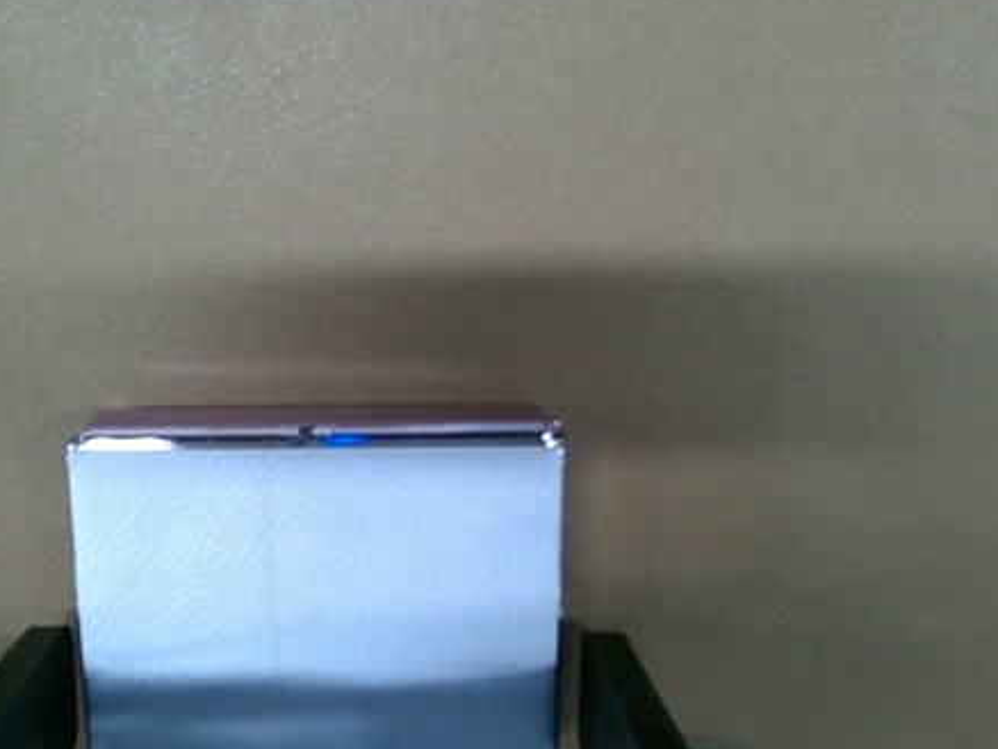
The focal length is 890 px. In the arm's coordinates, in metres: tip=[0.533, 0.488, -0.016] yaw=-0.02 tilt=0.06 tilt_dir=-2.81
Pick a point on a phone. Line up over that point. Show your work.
Phone: at (317, 652)
Where the gripper would land: (337, 656)
Offset right in the image: about 0.001 m
Offset up in the image: about 0.017 m
Image right, in the arm's axes = (cos(yaw), sin(yaw)) = (cos(-0.02), sin(-0.02)) = (1.000, -0.020)
Image up, in the arm's axes = (-sin(yaw), cos(yaw)) = (0.020, 1.000)
Move = offset right * image right + offset up * image up = 0.001 * (1.000, -0.020) + 0.017 * (0.020, 1.000) = (0.001, 0.017) m
Target = tip + move = (0.533, 0.488) + (0.001, 0.017) = (0.534, 0.505) m
Length of the move = sqrt(0.001^2 + 0.017^2) = 0.017 m
Lined up already (within 0.02 m)? 0.017 < 0.02, so yes
